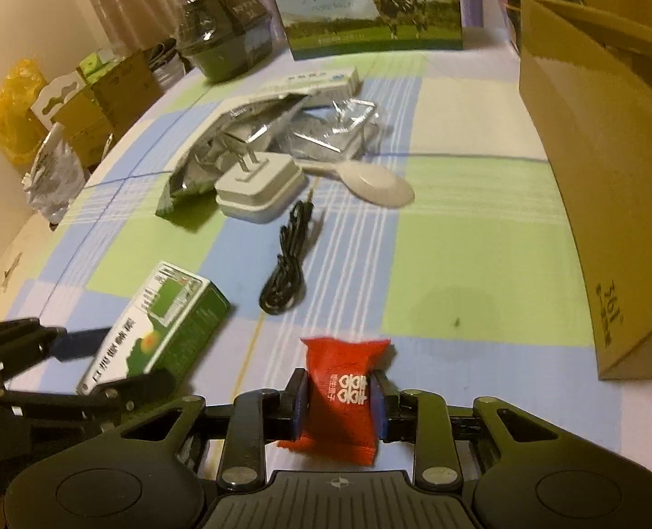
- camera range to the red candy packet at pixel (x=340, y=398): 12.7 cm
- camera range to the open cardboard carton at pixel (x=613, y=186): 12.5 cm
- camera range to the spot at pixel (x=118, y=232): 32.1 cm
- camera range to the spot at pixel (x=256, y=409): 8.4 cm
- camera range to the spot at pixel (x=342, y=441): 12.6 cm
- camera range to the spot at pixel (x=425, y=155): 27.3 cm
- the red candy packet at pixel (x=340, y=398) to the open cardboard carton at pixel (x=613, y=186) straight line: 17.0 cm
